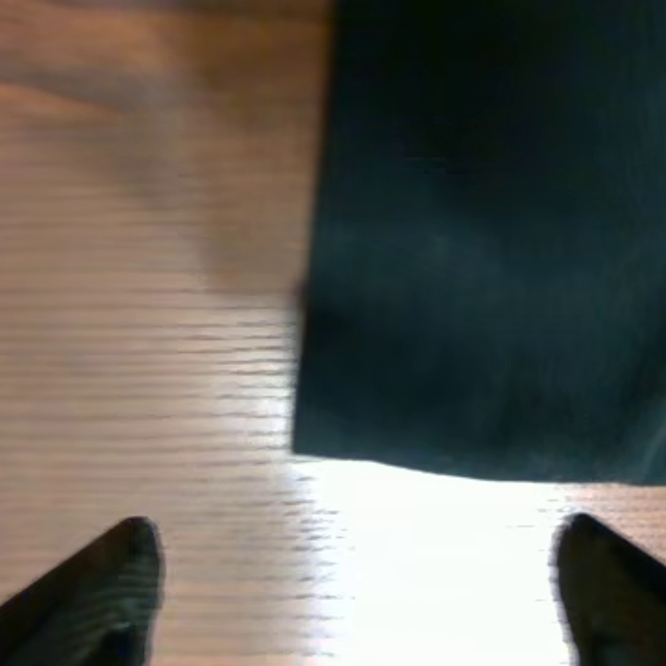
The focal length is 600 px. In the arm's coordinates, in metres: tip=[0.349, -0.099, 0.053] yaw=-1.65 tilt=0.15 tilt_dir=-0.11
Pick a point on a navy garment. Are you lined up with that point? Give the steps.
Navy garment: pixel (628, 285)
Going straight down, the gripper lands at: (355, 394)
Error right in the image ≈ 0.065 m
Error up in the image ≈ 0.029 m
Image right, in the arm's axes = (cos(yaw), sin(yaw)) = (cos(-1.65), sin(-1.65)) = (-0.079, -0.997)
Image up, in the arm's axes = (-sin(yaw), cos(yaw)) = (0.997, -0.079)
Move = error right · image right + error up · image up = 0.065 · (-0.079, -0.997) + 0.029 · (0.997, -0.079) = (0.024, -0.067) m
Goal = tip + move = (0.349, -0.099) + (0.024, -0.067) = (0.373, -0.166) m
Length of the move = √(0.024² + (-0.067)²) = 0.071 m
Lined up (within 0.02 m)? 0.071 ≥ 0.02, so no
